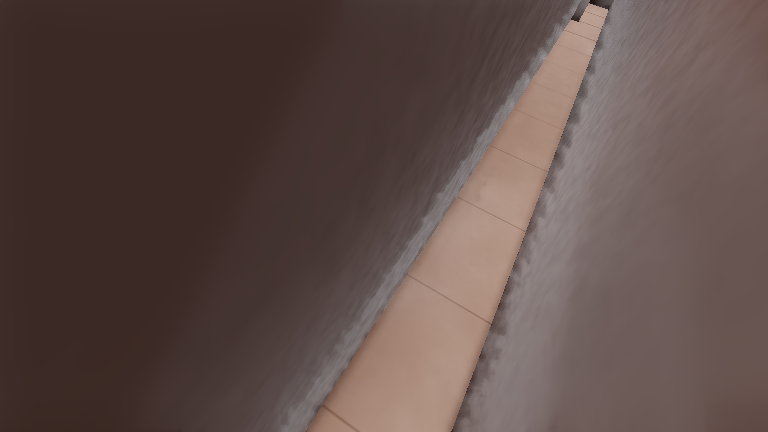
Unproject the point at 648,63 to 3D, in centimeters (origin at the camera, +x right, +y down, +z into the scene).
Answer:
(94.0, -54.2, 119.2)

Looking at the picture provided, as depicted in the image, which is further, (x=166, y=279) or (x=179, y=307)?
(x=179, y=307)

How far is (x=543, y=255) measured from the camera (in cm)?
116.8

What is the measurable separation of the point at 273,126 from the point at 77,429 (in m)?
0.19

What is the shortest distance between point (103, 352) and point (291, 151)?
14.8cm

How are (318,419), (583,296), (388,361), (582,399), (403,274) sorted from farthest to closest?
(403,274) → (388,361) → (318,419) → (583,296) → (582,399)

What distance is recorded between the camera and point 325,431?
1.04 meters

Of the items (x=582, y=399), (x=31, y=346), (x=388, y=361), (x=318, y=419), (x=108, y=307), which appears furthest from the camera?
(x=388, y=361)

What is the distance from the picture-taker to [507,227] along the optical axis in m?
1.75

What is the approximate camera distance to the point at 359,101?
0.911ft

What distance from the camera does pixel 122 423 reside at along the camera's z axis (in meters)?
0.21

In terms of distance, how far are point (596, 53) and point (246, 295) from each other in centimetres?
402.4

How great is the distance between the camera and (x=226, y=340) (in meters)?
0.28

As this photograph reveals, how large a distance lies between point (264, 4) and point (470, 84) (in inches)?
22.49

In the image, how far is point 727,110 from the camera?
55.3cm

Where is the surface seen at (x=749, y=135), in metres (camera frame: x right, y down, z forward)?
(0.509, -0.112, 0.467)

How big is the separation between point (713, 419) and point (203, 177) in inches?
18.24

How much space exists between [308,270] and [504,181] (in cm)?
182.8

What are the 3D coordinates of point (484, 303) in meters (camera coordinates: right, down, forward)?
(0.429, 0.373, 1.431)

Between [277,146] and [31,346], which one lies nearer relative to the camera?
[31,346]

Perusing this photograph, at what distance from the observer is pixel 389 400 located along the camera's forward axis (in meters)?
1.13

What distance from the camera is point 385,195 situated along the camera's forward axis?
49.8cm

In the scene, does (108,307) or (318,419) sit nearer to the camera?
(108,307)
